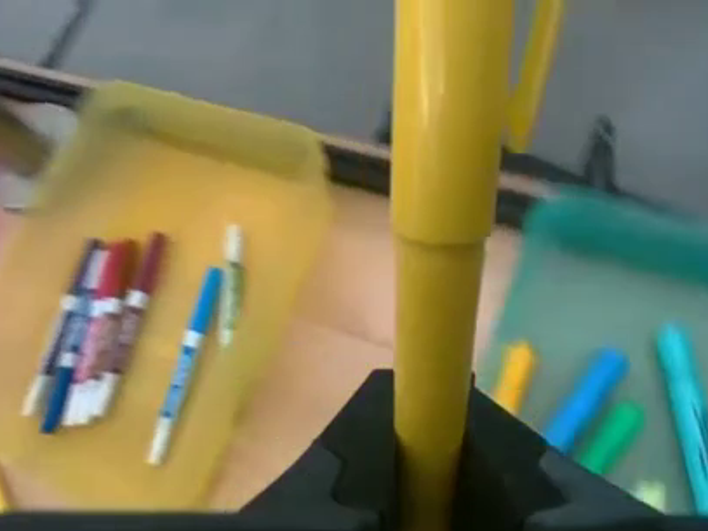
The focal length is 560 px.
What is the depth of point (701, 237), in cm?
28.1
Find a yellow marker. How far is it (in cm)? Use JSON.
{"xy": [517, 368], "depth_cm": 32.3}
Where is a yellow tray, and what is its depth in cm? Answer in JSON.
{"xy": [178, 166], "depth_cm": 44.1}
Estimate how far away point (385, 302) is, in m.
0.369
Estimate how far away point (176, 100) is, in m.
0.385
